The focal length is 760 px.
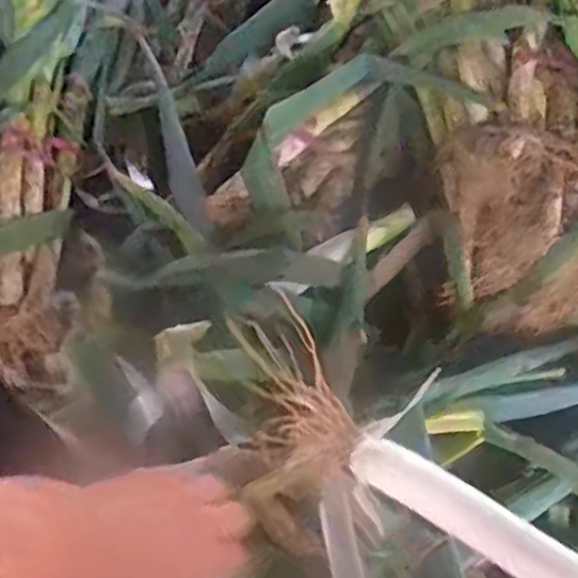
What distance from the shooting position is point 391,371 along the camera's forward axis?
78.3 centimetres

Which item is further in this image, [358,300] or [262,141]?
[262,141]

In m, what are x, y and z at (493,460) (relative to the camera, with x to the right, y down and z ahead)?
(0.215, 0.180, 0.766)

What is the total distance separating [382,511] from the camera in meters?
0.64

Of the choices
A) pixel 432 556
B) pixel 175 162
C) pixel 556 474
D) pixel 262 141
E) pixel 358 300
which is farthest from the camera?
pixel 175 162

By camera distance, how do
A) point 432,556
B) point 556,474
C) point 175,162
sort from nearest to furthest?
point 432,556 < point 556,474 < point 175,162

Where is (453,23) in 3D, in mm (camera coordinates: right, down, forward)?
(207, -326, 961)

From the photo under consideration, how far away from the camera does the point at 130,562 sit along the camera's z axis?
413mm

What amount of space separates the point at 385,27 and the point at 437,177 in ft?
0.82

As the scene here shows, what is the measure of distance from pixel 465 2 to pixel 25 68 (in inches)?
22.84

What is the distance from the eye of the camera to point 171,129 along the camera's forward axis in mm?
1080

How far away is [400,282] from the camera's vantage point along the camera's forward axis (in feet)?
2.92

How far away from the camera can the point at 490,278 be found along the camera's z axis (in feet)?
2.81

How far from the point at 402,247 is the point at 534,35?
0.997ft

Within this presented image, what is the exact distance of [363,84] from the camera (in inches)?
40.06

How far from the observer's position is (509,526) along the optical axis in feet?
1.16

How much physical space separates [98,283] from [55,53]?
0.36m

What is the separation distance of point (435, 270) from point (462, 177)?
115 mm

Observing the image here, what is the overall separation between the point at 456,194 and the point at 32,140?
55.4cm

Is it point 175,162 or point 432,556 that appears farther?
point 175,162

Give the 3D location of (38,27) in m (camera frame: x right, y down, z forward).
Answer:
(-0.331, -0.346, 1.085)

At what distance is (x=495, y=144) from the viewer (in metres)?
0.88

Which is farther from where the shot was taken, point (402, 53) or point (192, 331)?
point (402, 53)
